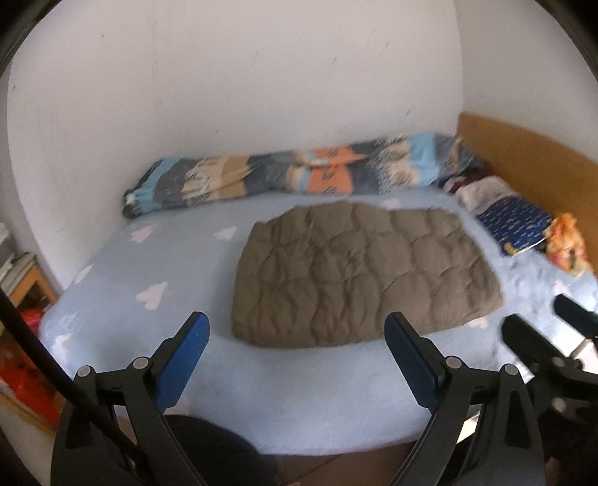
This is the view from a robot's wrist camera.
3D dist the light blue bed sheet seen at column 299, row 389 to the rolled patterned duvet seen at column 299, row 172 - 31.3 inches
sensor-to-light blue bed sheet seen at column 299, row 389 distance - 12.4 inches
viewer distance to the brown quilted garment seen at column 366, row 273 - 14.5 inches
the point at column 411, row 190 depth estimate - 37.2 inches
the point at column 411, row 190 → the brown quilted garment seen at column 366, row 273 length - 30.5 inches
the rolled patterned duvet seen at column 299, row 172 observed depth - 35.5 inches
